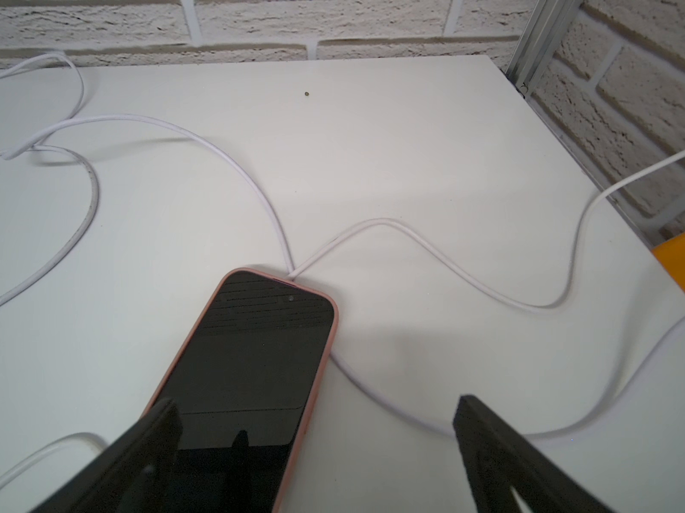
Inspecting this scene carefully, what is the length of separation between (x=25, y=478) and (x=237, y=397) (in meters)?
0.100

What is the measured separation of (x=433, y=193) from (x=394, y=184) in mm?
33

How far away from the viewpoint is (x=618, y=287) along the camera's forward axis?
20.3 cm

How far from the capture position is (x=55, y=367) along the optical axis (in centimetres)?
14.8

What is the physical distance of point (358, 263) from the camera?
0.655 ft

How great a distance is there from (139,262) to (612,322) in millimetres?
304

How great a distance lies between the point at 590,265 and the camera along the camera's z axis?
212 millimetres

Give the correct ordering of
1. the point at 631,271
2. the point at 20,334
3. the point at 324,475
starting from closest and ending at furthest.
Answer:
the point at 324,475 < the point at 20,334 < the point at 631,271

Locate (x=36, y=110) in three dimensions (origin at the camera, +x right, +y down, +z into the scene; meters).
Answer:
(-0.346, -0.154, 0.294)

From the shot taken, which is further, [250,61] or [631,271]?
[250,61]

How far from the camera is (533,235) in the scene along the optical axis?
225mm

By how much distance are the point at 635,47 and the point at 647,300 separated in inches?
9.71

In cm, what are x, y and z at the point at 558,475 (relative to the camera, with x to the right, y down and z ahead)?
(4.6, 4.4, 6.7)

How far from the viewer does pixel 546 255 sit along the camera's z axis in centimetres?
21.5

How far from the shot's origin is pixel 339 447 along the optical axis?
14.1 cm

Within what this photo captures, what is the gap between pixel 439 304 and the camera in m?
0.187

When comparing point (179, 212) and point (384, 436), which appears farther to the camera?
point (179, 212)

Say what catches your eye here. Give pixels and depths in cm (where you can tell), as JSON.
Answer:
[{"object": "white cable", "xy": [380, 221]}, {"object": "pink-cased phone", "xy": [260, 364], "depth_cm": 14.9}]
